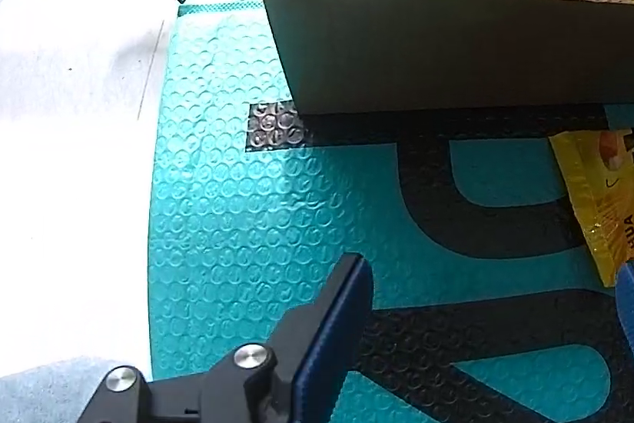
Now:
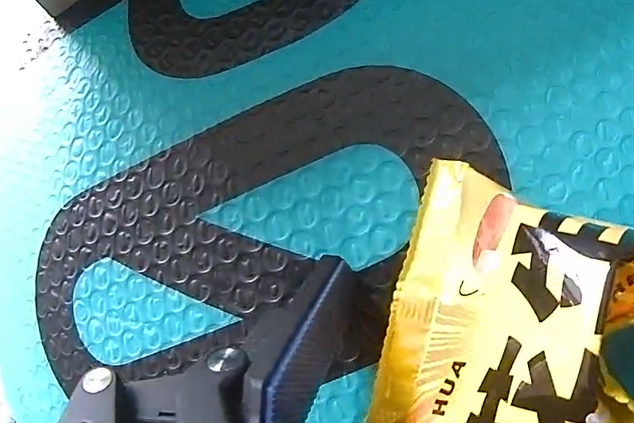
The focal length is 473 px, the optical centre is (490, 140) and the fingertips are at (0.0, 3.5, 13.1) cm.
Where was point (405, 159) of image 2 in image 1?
[607, 361]
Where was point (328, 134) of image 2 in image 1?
[560, 332]
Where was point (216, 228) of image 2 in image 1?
[465, 376]
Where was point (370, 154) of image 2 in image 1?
[586, 353]
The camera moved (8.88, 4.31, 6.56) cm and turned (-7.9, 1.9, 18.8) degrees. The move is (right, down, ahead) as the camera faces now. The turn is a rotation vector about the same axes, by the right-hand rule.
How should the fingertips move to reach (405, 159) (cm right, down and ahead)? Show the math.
Match in image 1: (607, 361)
Lens distortion: too large to triangulate
Depth ≈ 12.7 cm
Right of the camera = (x - centre x) × depth / focal length = (405 - 490) × 12.7 / 473 = -2.3 cm
Down from the camera = (y - centre y) × depth / focal length = (159 - 140) × 12.7 / 473 = 0.5 cm
Offset = (right, down, depth) - fingertips = (-2.3, 0.5, 12.7) - (0.0, 3.5, 13.1) = (-2.3, -3.0, -0.4) cm
Between the fingers? no
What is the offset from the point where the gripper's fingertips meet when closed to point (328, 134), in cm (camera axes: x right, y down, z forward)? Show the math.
Match in image 1: (560, 332)
Lens distortion: large, but it mostly cancels out here
Corrected for the turn = (560, 332) rotated by (7.9, -1.9, -18.8) degrees = (587, 232)
Disparity in x = 587 - 328 = 259 px
Pixels from centre = 587 - 490 = 97 px
Depth = (focal length × move right - pixels from centre × move ahead) / disparity = (473 × 8.88 - 97 × 6.56) / 259 = (4200.24 - 636.32) / 259 = 3563.92 / 259 = 13.8 cm
Right of the camera ≈ -4.9 cm
Down from the camera ≈ -0.2 cm
Offset = (right, down, depth) - fingertips = (-4.9, -0.2, 13.8) - (0.0, 3.5, 13.1) = (-4.9, -3.7, 0.7) cm
Between the fingers? no
